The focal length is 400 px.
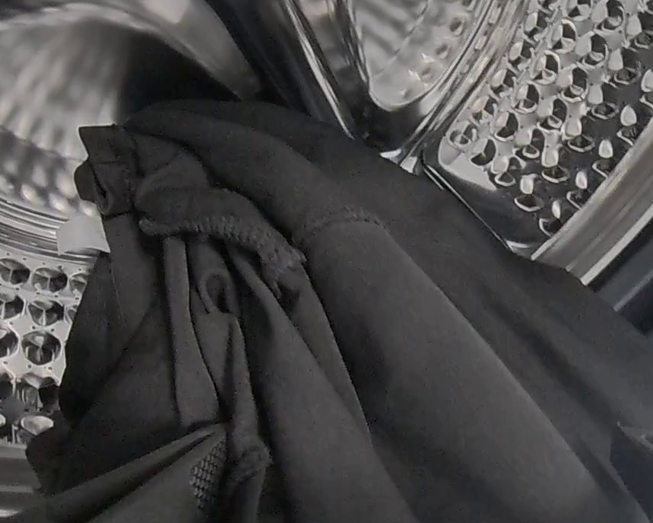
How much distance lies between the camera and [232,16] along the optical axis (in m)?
0.209

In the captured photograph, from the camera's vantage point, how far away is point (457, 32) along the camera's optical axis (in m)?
0.277

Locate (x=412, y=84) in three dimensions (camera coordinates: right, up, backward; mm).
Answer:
(67, 148, -305)

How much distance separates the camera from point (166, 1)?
192 millimetres

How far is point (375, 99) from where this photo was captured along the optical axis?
30.2 centimetres

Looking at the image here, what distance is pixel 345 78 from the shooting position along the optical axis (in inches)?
10.59

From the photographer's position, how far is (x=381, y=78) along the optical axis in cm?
29.5

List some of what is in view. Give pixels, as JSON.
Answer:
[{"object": "garment", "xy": [375, 384]}]

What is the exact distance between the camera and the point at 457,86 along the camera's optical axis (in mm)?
299

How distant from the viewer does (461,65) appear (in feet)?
0.950
